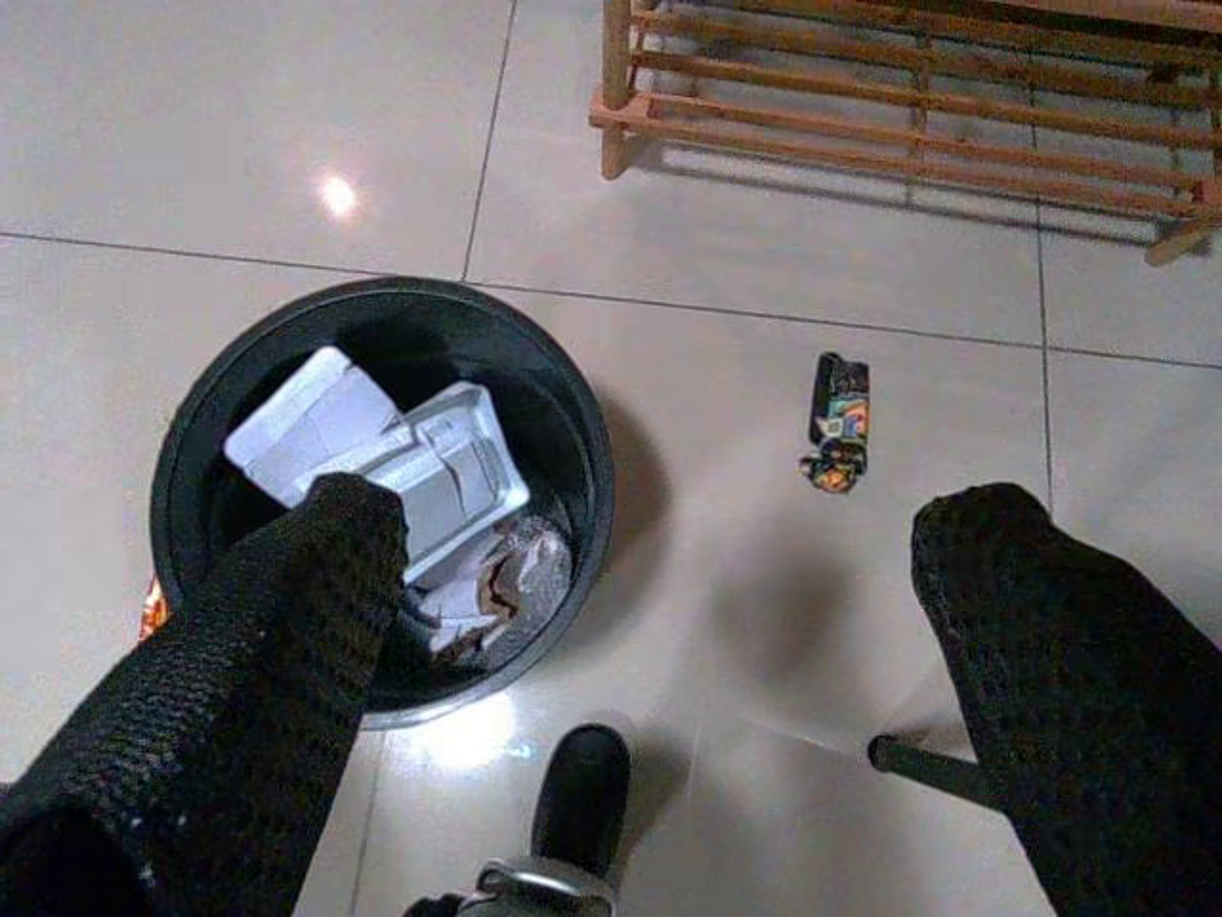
Q: From this photo, how wide is the small dark wrapper? Tell me briefly.
A: Something like 5.2 centimeters.
Q: How much does the small dark wrapper measure along its longest side? Answer in a sentence.
A: I'd say 12.0 centimeters.
Q: Depth reading at the small dark wrapper? Answer in a sentence.
A: That's 66.7 centimeters.
